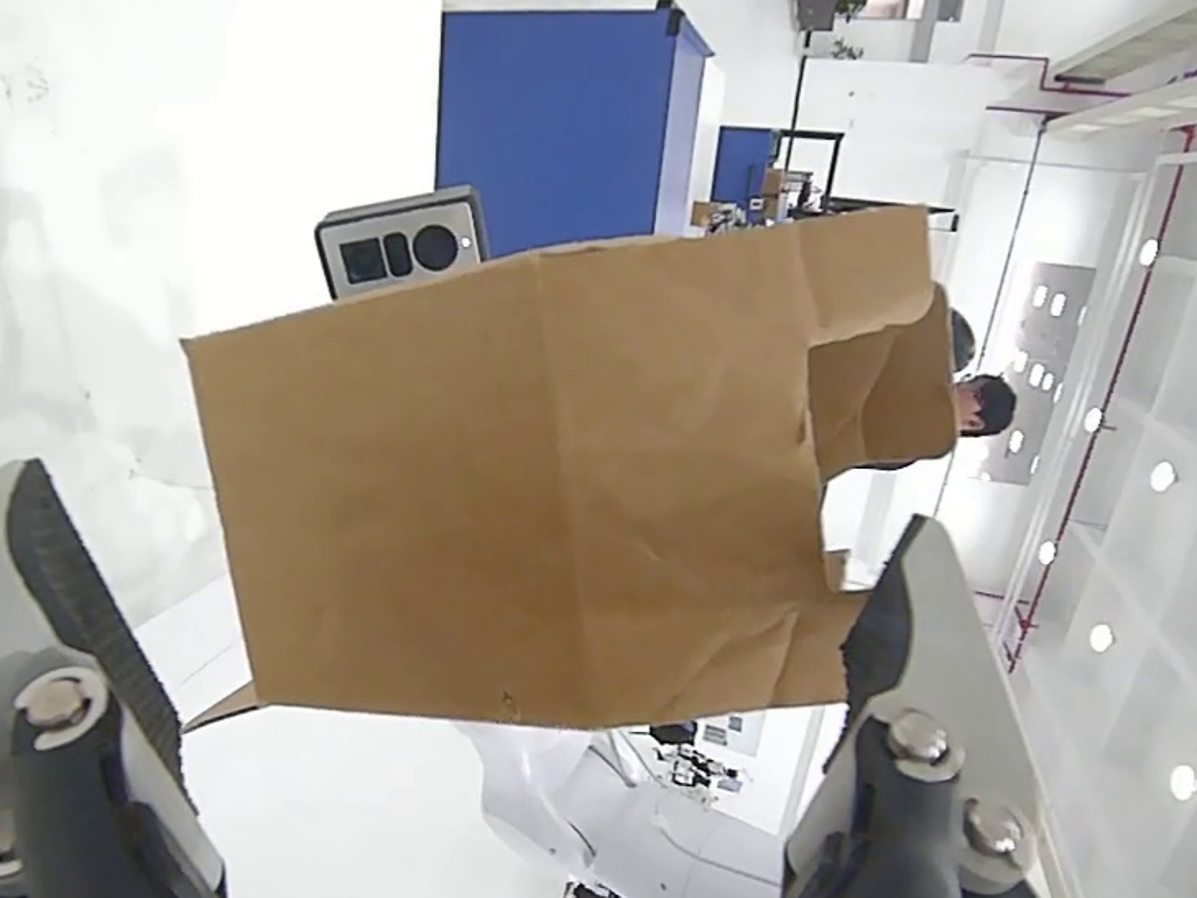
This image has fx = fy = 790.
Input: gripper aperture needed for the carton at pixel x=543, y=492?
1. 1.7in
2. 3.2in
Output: 2
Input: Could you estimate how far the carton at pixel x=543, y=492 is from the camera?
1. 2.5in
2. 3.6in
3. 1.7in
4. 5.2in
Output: 4
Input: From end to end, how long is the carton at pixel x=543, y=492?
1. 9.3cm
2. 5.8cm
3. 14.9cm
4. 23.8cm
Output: 3
